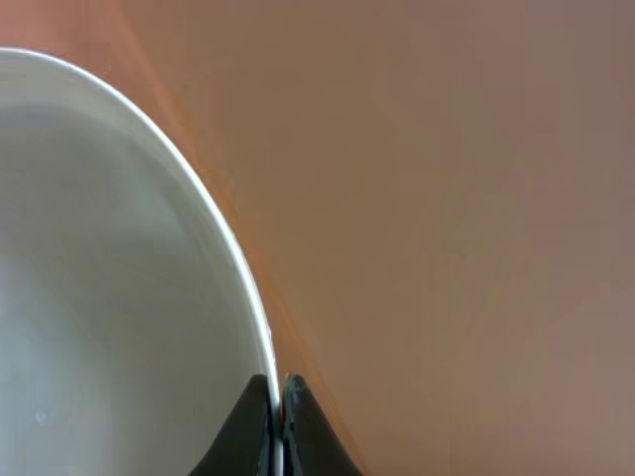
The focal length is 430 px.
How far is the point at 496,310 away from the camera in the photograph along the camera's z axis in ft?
1.800

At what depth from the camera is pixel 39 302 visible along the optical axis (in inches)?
6.09

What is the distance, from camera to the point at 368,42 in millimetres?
454

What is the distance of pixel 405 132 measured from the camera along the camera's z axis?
1.588ft

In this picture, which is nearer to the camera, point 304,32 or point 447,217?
point 304,32

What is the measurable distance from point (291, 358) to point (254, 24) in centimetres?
45.1

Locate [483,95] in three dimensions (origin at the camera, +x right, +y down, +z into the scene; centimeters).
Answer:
(16.7, -14.4, 45.0)

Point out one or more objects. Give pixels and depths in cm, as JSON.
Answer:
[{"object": "small round white plate", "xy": [56, 265], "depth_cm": 15.2}]

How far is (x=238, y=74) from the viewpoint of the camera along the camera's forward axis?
0.501 metres

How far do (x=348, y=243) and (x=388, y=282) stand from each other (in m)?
0.073

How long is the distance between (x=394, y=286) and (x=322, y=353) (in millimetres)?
167

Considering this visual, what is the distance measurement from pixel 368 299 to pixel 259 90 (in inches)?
11.97

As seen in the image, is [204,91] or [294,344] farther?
[294,344]

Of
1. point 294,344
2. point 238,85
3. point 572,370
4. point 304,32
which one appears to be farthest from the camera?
point 294,344

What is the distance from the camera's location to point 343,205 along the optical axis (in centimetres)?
53.9

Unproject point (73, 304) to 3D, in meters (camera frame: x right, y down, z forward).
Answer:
(-0.092, 0.025, 0.153)

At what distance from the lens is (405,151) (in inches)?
19.39

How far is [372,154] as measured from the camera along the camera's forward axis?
0.503 metres
